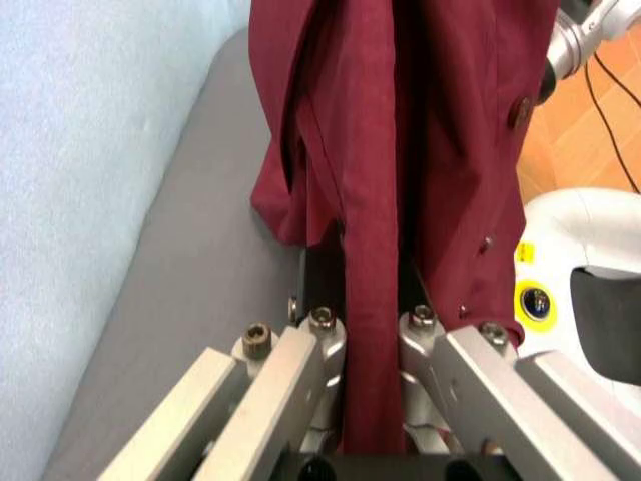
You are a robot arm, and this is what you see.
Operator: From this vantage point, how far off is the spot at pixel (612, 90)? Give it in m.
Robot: Roughly 1.185 m.
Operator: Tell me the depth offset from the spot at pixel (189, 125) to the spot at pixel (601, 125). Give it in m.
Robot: Depth difference is 0.491 m.
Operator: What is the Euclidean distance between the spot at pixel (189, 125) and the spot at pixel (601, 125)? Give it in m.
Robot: Just about 1.333 m.
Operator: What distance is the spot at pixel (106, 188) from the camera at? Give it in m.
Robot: Somewhere near 0.463 m.
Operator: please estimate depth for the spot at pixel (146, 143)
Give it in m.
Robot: The depth is 0.533 m.
